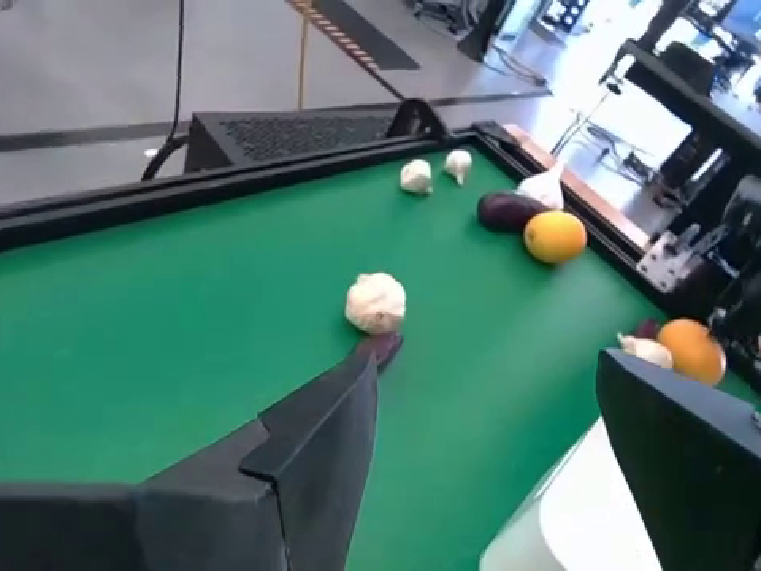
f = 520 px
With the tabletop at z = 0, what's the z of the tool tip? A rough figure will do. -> 21 cm.
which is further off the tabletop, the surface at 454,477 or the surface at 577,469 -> The surface at 577,469.
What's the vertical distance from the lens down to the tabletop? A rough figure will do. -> 29 cm.
